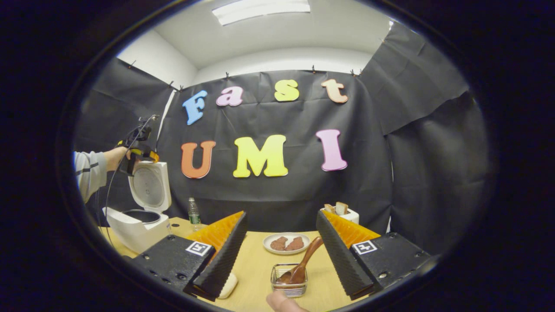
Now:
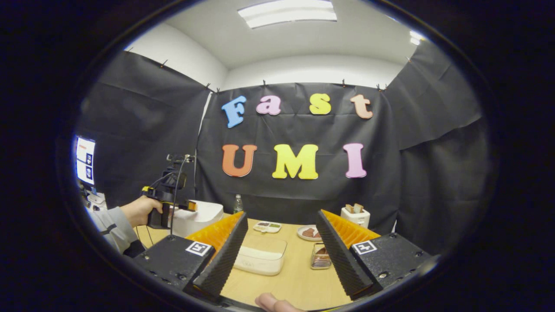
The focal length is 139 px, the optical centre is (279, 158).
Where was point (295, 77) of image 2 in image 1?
[262, 69]
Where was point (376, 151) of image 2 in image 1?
[355, 137]
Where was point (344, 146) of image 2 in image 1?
[317, 133]
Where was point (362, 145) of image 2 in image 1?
[339, 131]
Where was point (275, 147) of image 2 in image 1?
[236, 141]
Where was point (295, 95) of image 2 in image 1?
[259, 84]
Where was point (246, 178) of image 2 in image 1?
[205, 179]
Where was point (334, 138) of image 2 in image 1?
[305, 126]
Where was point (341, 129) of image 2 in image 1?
[312, 116]
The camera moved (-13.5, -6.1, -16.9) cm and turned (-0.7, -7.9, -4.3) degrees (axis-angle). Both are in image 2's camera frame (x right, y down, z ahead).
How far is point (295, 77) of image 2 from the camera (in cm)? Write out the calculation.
In image 1: (262, 69)
Lens distortion: too large to triangulate
Estimated depth ≈ 162.6 cm
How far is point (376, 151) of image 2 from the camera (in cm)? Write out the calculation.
In image 1: (355, 137)
Lens distortion: too large to triangulate
Estimated depth ≈ 96.7 cm
